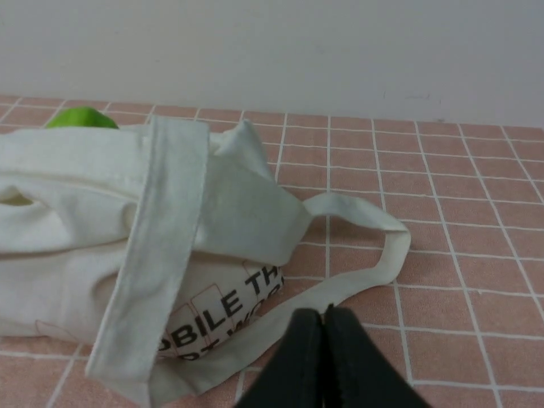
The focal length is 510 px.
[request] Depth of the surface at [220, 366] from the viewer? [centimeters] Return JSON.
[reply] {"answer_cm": 29.5}
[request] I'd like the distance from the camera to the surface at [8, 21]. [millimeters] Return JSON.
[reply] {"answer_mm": 522}
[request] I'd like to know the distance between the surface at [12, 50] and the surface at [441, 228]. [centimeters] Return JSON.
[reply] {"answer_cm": 45.9}
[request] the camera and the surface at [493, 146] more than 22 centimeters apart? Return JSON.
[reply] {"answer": true}
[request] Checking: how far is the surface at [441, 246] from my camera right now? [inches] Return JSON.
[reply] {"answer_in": 15.3}
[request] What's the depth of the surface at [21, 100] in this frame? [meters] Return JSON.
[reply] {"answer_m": 0.554}
